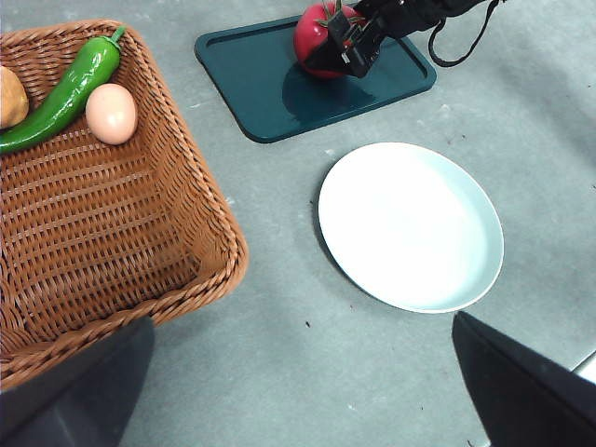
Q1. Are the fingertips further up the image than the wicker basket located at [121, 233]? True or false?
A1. False

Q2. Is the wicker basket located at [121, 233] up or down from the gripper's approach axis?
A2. Down

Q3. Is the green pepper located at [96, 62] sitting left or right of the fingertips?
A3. Left

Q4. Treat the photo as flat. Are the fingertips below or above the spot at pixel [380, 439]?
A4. Above

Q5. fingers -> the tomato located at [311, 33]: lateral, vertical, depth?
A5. Right by 0.6 cm / up by 10.3 cm / forward by 39.1 cm

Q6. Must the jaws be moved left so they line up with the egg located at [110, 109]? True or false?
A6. True

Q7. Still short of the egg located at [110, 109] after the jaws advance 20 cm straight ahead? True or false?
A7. True

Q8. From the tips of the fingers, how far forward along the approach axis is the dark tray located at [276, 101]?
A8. Roughly 38.4 cm

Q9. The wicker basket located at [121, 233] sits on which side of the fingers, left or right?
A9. Left

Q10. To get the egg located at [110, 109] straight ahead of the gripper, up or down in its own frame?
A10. Up

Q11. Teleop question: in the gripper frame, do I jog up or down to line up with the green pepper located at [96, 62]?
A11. Up

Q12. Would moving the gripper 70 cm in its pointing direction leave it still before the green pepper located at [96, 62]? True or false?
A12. False

